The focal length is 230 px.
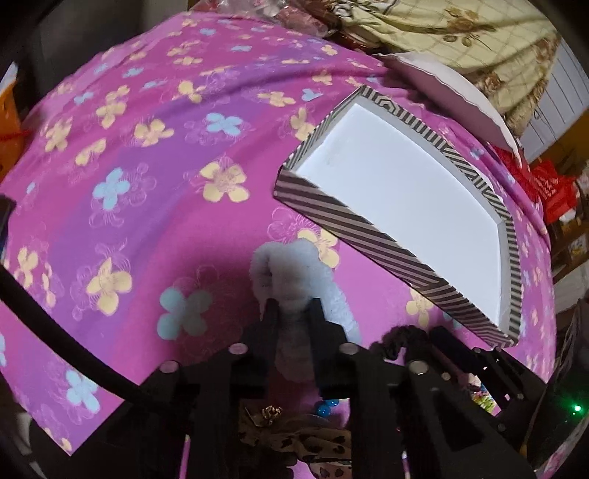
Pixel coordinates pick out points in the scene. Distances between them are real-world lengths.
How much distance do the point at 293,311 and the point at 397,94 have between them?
432mm

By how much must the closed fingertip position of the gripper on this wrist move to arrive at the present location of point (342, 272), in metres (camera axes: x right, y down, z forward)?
(0.037, -0.015, 0.039)

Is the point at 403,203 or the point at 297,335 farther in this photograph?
the point at 403,203

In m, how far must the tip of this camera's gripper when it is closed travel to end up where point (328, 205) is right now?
0.070

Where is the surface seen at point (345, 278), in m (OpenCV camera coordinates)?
(0.039, 0.023, 0.169)

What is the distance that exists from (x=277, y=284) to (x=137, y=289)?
0.318 feet

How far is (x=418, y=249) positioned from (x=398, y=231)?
0.028 metres

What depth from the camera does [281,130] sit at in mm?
200

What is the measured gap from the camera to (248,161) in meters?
0.181

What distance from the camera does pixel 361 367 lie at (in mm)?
67

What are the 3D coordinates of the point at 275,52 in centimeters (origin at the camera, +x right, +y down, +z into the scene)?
(-3.6, -35.9, 30.2)

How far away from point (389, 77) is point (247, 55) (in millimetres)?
313

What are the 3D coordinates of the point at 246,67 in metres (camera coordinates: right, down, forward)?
(-0.062, -0.231, 0.218)

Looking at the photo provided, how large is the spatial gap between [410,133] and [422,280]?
215 millimetres

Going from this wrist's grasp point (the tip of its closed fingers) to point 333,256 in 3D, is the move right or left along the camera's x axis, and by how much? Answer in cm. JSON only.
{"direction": "right", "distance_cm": 3.0}

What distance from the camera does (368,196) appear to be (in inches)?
8.03

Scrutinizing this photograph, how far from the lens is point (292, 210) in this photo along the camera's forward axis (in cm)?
17.8

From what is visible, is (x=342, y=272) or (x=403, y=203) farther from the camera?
(x=403, y=203)

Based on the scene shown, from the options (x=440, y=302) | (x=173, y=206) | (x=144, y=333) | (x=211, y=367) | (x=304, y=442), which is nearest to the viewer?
(x=211, y=367)

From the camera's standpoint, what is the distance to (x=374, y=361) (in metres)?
0.070

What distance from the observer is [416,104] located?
346mm

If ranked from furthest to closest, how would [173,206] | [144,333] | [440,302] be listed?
[440,302] > [173,206] > [144,333]

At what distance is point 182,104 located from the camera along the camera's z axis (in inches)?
7.27

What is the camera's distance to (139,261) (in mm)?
131

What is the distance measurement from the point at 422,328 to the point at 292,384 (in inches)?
4.88

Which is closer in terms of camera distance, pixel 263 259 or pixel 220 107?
pixel 263 259

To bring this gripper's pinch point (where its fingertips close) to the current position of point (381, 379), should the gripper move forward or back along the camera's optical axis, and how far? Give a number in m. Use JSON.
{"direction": "back", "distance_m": 0.071}
